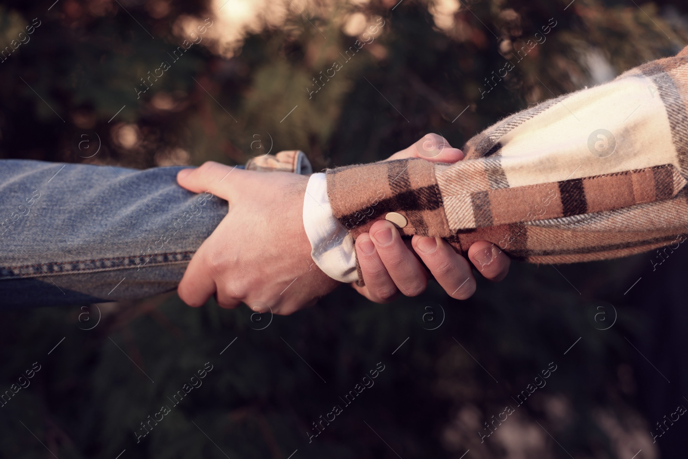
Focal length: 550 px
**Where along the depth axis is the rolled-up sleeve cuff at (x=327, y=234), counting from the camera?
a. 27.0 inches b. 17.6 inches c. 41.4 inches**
b.

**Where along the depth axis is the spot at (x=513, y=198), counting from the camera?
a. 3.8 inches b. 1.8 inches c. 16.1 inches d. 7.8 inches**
c.

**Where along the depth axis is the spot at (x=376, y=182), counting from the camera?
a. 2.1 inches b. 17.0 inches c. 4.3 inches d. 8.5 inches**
b.

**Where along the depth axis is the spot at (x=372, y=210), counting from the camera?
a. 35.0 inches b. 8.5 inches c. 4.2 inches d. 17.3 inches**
d.

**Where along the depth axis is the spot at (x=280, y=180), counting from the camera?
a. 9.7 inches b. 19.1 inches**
b.

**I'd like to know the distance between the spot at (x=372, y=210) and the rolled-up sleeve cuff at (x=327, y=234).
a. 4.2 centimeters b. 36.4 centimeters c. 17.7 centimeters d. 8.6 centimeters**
a.

